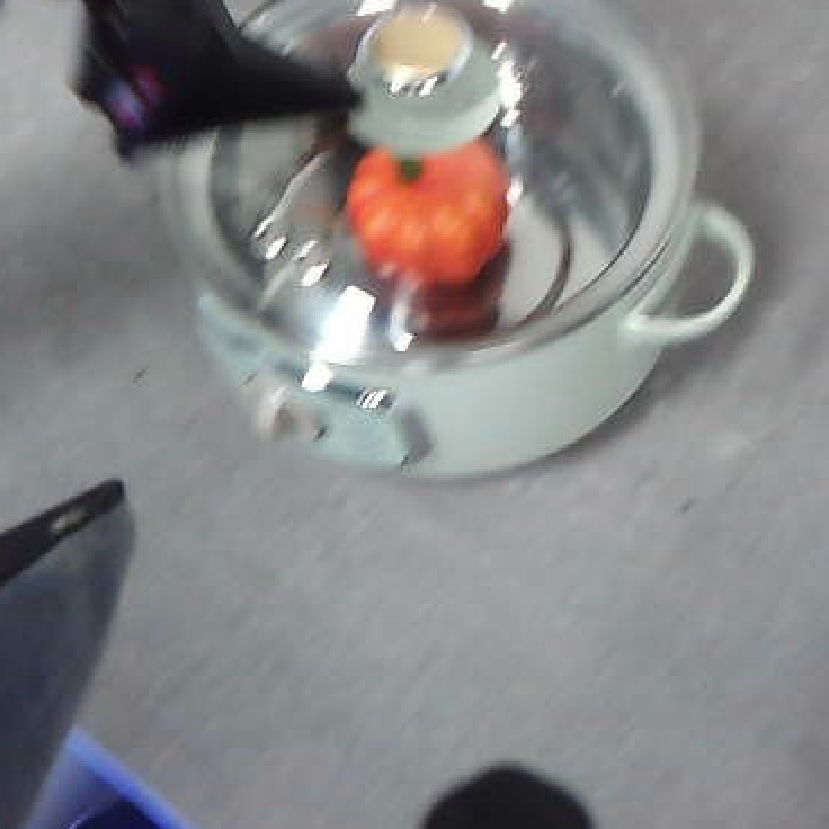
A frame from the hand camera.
### If a box is put right beside the orange pumpkin on its left-hand side in the picture, is it horizontally closer to the lid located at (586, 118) than the orange pumpkin is?
no

### If image x increased to the left instead, would the x of the orange pumpkin minus the x of the lid be positive or negative?
positive

